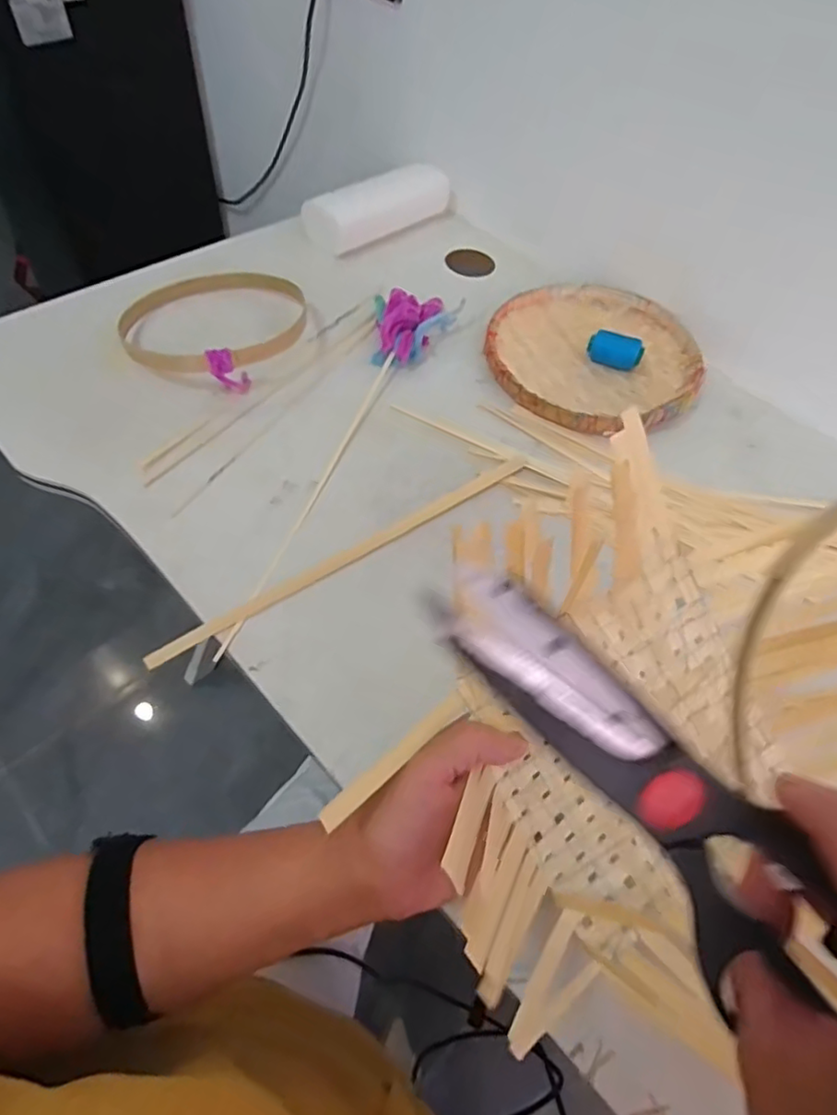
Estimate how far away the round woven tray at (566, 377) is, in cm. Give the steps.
Edges: (485, 333), (703, 382)
True span ≈ 22.6 cm
Apparent span = sqrt((703 - 485)^2 + (382 - 333)^2) = 223 px
Focal length ≈ 620 px
Distance from the camera = focal length * true span / apparent span = 620 * 22.6 / 223 = 62.8 cm
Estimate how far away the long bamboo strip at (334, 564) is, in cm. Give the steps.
Edges: (144, 666), (524, 461)
True span ≈ 33.5 cm
Apparent span = sqrt((524 - 144)^2 + (666 - 461)^2) = 432 px
Distance from the camera = focal length * true span / apparent span = 620 * 33.5 / 432 = 48.1 cm
